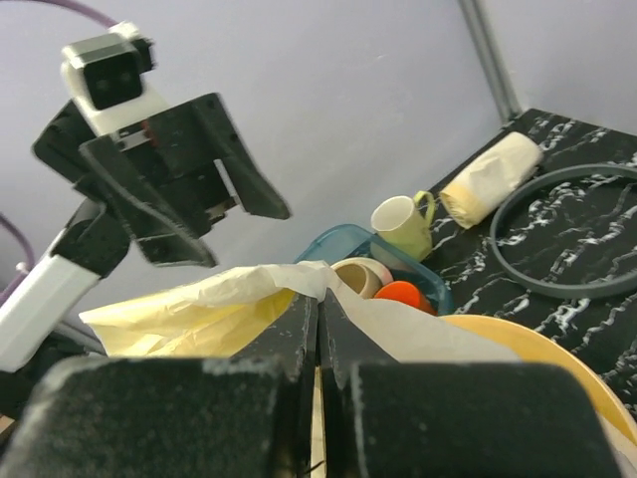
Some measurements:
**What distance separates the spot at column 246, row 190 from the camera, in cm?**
31.3 cm

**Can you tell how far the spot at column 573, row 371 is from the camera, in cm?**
26.6 cm

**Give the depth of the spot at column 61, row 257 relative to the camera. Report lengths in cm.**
38.3 cm

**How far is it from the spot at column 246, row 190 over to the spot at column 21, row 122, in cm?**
54.3 cm

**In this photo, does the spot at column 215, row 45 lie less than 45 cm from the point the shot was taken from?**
nope

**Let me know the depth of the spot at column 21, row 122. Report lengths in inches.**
24.3 in

